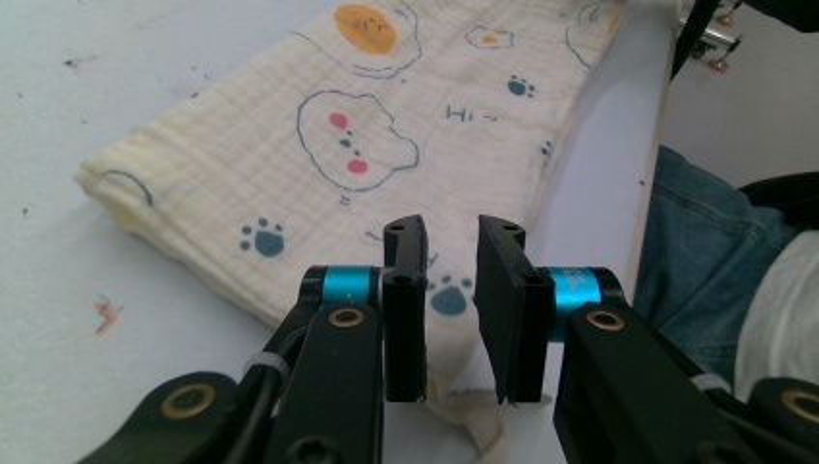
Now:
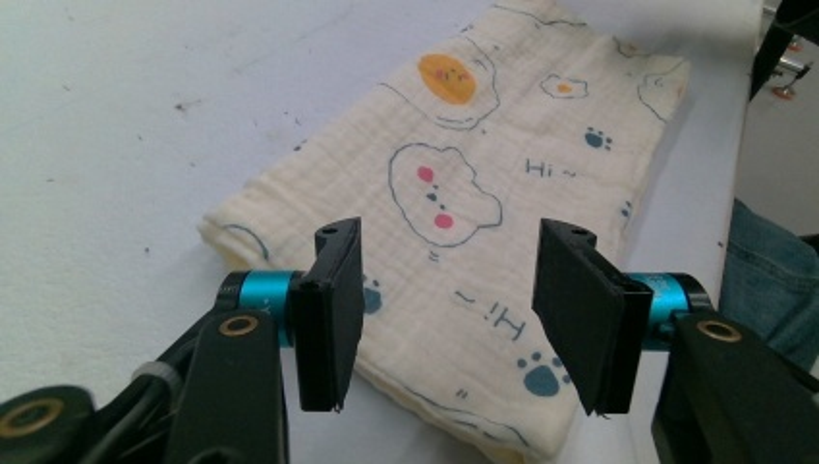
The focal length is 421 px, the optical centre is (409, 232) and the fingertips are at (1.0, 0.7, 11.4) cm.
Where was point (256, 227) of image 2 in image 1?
[138, 172]
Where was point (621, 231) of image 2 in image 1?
[541, 169]
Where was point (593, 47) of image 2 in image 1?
out of view
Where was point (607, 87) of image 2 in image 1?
[533, 37]
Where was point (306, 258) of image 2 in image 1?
[198, 203]
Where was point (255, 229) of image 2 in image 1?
[137, 173]
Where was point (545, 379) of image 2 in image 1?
[454, 299]
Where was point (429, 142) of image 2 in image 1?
[344, 89]
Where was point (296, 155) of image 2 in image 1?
[191, 101]
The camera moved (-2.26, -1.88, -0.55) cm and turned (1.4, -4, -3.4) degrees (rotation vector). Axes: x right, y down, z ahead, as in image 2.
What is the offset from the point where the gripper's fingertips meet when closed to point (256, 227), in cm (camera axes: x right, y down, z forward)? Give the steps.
Same point in image 1: (138, 172)
Lens distortion: small
Corrected for the turn = (138, 172) rotated by (-1.4, 4, 3.4) degrees = (182, 170)
Disparity in x = 182 - 256 = -74 px
Pixels from centre = 182 - 409 = -227 px
Depth = (focal length · move right - pixels from centre · move ahead) / disparity = (421 · (-2.26) - (-227) · (-0.55)) / (-74) = (-951.46 - 124.85) / (-74) = -1076.31 / (-74) = 14.5 cm
Right of the camera = (x - centre x) · depth / focal length = (256 - 409) · 14.5 / 421 = -5.3 cm
Down from the camera = (y - centre y) · depth / focal length = (227 - 232) · 14.5 / 421 = -0.2 cm
From the fingertips = (right, down, depth) - fingertips = (-5.3, -0.2, 14.5) - (1.0, 0.7, 11.4) = (-6.3, -0.9, 3.1) cm
If I closed now, would that point be between the fingertips? no
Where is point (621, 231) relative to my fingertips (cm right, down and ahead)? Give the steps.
Same point in image 1: (541, 169)
Lens distortion: small
Corrected for the turn = (541, 169) rotated by (-1.4, 4, 3.4) degrees = (577, 187)
Disparity in x = 577 - 621 = -44 px
Pixels from centre = 577 - 409 = 168 px
Depth = (focal length · move right - pixels from centre · move ahead) / disparity = (421 · (-2.26) - 168 · (-0.55)) / (-44) = (-951.46 - (-92.4)) / (-44) = -859.06 / (-44) = 19.5 cm
Right of the camera = (x - centre x) · depth / focal length = (621 - 409) · 19.5 / 421 = 9.8 cm
Down from the camera = (y - centre y) · depth / focal length = (231 - 232) · 19.5 / 421 = 0.0 cm
From the fingertips = (right, down, depth) - fingertips = (9.8, 0.0, 19.5) - (1.0, 0.7, 11.4) = (8.8, -0.7, 8.1) cm
If I closed now, would that point be between the fingertips? no
